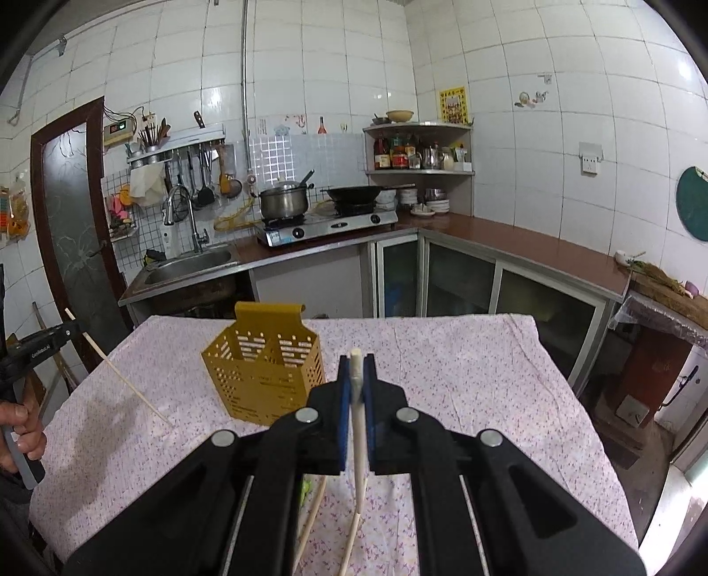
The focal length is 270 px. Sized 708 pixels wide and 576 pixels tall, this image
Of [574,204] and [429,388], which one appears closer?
[429,388]

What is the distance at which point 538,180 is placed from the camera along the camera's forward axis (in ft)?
4.005

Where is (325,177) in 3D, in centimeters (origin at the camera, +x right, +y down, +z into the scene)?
(-19.6, -76.1, 170.3)

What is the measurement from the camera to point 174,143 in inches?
42.80

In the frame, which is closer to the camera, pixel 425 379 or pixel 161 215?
pixel 425 379

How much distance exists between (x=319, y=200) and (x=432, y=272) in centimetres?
86.2

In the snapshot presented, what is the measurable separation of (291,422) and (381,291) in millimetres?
1435

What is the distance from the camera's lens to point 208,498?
40 mm

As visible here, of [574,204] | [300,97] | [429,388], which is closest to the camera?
[429,388]

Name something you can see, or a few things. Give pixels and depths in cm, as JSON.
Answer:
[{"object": "pale chopstick", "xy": [357, 426], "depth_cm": 11.4}]

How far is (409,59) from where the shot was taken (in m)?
1.618

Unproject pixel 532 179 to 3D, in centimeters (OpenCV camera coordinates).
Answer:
(104.5, -65.9, 125.2)

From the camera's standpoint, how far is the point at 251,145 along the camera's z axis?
1380 millimetres

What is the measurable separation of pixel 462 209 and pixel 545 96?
104.1cm

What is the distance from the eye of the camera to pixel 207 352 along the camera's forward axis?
33.9 centimetres

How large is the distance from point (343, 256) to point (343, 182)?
707mm

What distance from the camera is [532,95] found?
3.300 feet

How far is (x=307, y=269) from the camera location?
128.7 centimetres
